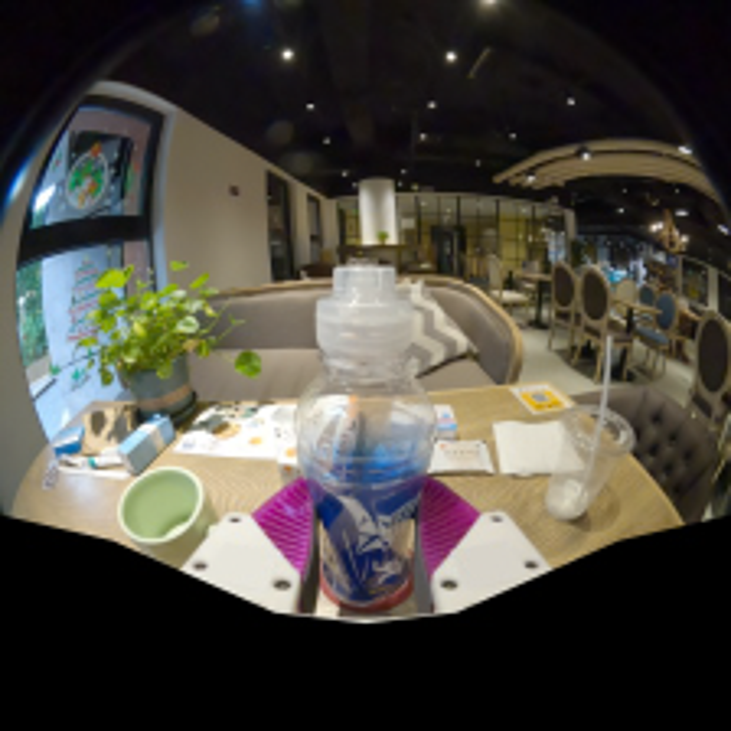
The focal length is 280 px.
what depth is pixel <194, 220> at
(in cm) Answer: Approx. 166.8 centimeters.
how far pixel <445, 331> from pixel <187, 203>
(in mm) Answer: Approx. 2000 millimeters.
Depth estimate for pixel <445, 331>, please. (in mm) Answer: Approx. 1163 millimeters.
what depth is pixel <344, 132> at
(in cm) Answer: Approx. 315.0 centimeters.
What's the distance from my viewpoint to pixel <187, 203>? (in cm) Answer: Approx. 153.5 centimeters.
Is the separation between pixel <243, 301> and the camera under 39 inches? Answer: Nope.
